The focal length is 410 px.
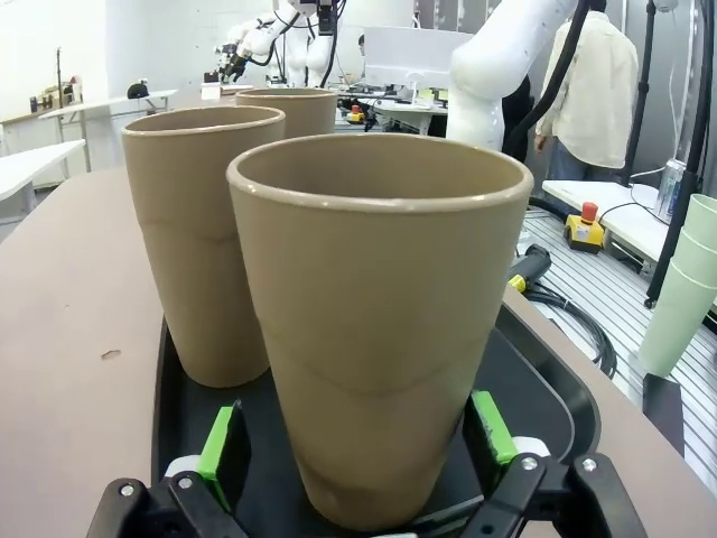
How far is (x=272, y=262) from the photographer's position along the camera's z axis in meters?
0.091

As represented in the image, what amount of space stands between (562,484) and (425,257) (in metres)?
0.070

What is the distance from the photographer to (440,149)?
0.446 feet

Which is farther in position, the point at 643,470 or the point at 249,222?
the point at 643,470

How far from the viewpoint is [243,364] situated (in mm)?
236

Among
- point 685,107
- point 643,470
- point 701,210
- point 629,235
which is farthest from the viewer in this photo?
point 685,107

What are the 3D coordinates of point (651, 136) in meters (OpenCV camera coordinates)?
(1.936, -0.891, 2.059)

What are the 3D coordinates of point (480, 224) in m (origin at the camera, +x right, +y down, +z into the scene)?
(0.025, -0.010, 0.081)

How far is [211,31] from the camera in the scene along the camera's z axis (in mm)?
4058

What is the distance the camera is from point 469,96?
649mm

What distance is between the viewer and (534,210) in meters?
0.992

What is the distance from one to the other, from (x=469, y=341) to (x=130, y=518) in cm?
9.7

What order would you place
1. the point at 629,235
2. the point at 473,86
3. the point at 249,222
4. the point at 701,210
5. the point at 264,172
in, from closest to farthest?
the point at 249,222 < the point at 264,172 < the point at 701,210 < the point at 473,86 < the point at 629,235

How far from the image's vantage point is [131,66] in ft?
10.741

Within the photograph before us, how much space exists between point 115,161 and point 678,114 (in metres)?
4.390

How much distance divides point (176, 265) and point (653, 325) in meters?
0.573

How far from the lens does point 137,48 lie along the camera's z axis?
3.339m

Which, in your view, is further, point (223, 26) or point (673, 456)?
point (223, 26)

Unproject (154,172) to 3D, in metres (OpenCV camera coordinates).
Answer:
(-0.089, -0.044, 0.160)

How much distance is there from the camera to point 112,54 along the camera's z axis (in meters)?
2.806

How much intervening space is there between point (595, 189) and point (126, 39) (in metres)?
4.063

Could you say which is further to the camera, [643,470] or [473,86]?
[473,86]

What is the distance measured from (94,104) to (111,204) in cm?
292.5
